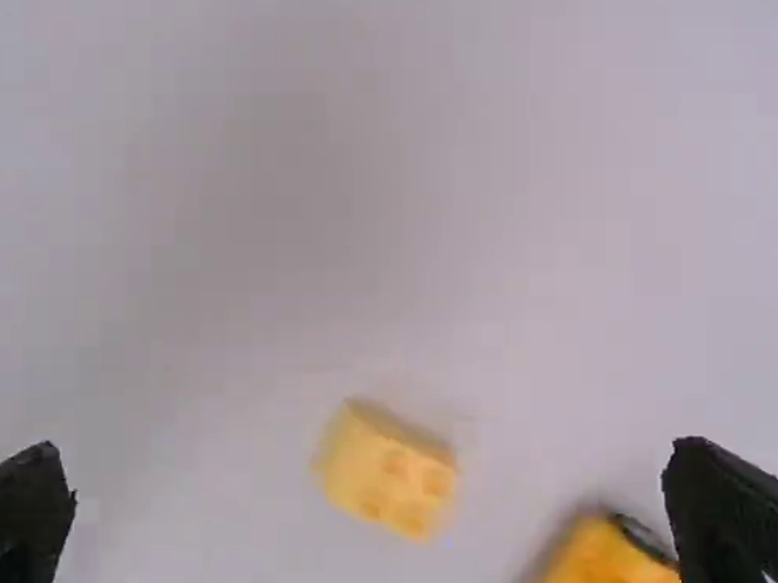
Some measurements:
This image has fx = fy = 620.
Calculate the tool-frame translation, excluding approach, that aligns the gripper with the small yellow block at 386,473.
right: 0.007 m, down: 0.100 m
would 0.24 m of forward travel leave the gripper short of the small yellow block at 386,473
no
